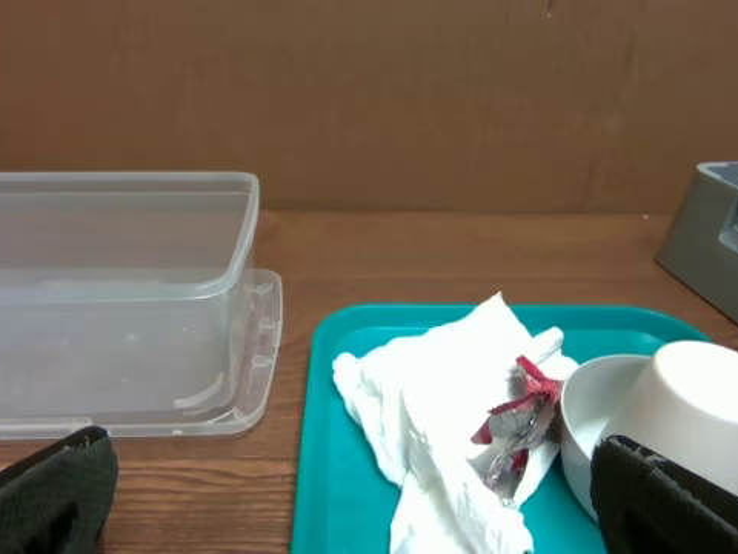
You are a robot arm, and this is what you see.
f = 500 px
Prompt: In which lateral direction, left or right, does the red foil packet at column 517, row 416 sit relative to the gripper?
(A) right (B) left
Response: (A)

Prompt: How far must I translate sideways so my jaws align with the white cup at column 708, row 403?
(A) 0.154 m right (B) 0.154 m left
Response: (A)

Prompt: Let me know the depth of the red foil packet at column 517, row 416.
(A) 0.580 m (B) 0.155 m (C) 0.300 m
Response: (C)

